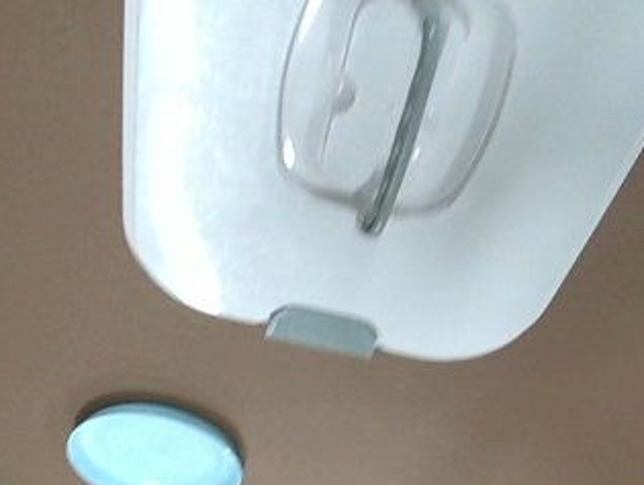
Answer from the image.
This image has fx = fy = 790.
**which is nearer, the surface at <182, 350> or the surface at <546, 21>
Format: JSON**
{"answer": "surface at <546, 21>"}

**Which is nearest the camera out of the surface at <630, 453> and the surface at <334, 260>? Format: JSON**
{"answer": "surface at <334, 260>"}

**Find the depth of the surface at <293, 95>. I need it in m. Round it. Format: JSON**
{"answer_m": 0.37}

**Which of the two, the surface at <399, 483> or the surface at <593, 117>, is further from the camera? Format: JSON**
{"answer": "surface at <399, 483>"}

